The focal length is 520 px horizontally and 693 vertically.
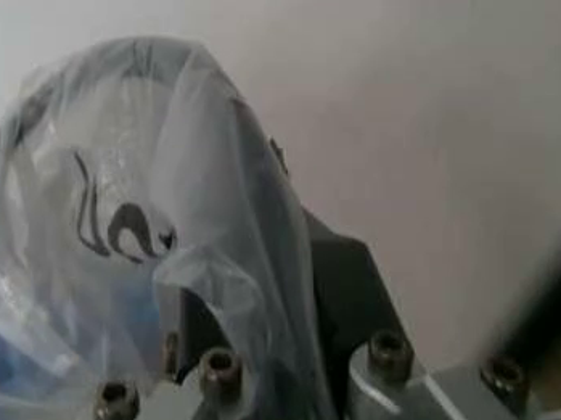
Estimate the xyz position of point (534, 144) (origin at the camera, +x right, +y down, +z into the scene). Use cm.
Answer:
(19.5, -3.8, 43.9)

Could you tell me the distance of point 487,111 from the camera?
0.42 metres

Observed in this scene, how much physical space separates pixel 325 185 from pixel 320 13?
9.8 centimetres

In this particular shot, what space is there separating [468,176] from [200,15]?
230mm

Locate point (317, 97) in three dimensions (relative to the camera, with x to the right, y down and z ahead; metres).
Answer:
(0.026, -0.062, 0.396)

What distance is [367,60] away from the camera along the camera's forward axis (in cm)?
39.5

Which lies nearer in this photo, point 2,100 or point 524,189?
point 2,100

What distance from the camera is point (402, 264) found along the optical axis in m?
0.45

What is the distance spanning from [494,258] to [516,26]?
14.1 cm

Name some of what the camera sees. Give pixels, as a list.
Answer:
- bag (66,258)

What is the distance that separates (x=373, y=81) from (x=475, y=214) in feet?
0.41

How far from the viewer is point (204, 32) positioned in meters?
0.37

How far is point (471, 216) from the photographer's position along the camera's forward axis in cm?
44.9

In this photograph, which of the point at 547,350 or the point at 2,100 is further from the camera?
the point at 547,350

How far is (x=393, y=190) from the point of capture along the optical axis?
1.407 feet

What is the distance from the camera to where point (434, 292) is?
46.3 centimetres

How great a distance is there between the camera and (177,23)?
36.2cm
